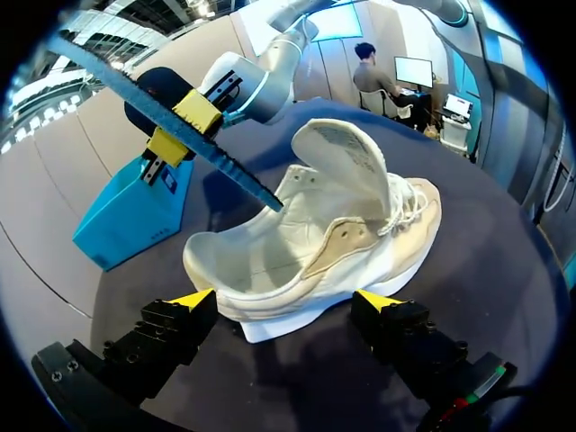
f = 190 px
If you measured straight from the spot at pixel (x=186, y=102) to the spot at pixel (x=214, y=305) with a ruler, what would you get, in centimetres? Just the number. 12.4
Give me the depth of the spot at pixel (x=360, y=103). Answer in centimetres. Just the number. 180.1
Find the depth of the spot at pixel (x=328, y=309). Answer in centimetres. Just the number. 18.1
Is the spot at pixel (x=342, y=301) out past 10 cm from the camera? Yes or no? Yes
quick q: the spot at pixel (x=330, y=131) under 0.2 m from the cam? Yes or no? Yes
